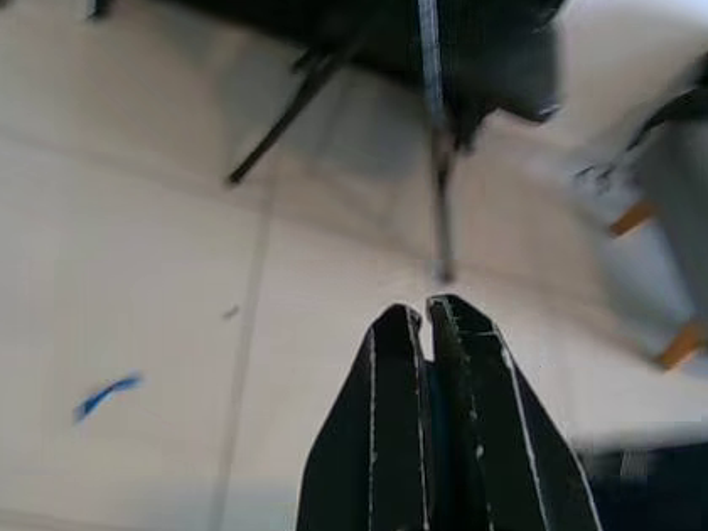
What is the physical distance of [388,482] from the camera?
0.07m

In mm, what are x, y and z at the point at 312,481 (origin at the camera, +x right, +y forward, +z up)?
(-5, 79, -24)

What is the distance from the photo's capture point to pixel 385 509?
0.223 ft

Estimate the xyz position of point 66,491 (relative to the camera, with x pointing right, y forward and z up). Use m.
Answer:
(-0.331, 0.814, -0.260)

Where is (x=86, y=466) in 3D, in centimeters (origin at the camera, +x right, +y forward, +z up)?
(-31.4, 83.0, -23.6)

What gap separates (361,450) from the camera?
7.3 cm

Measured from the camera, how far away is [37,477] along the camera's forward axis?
81.4cm

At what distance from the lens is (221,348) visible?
37.81 inches

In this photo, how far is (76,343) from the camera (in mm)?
896

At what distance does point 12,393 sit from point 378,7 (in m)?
0.66

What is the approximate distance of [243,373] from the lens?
37.41 inches

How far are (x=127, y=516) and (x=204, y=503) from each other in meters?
0.09

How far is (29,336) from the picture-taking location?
88.0 centimetres

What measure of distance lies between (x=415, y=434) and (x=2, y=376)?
89.3 cm

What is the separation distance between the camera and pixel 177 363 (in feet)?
3.04

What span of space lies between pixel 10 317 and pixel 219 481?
33.5cm
